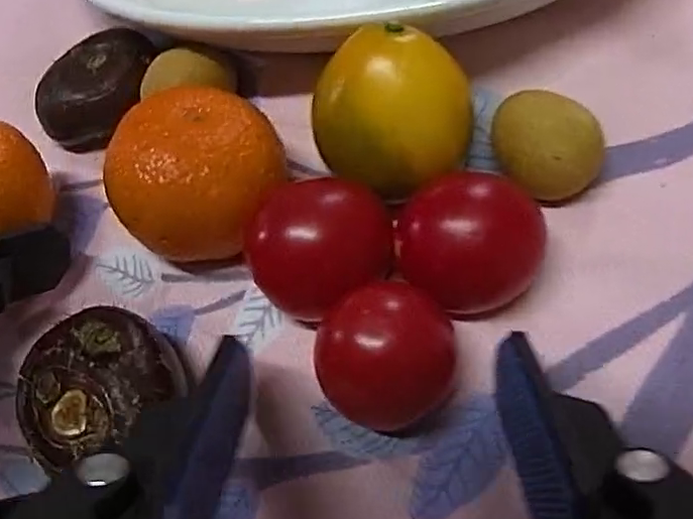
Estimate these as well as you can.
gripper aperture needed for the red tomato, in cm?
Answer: 2.7
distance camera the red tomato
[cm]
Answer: 10.9
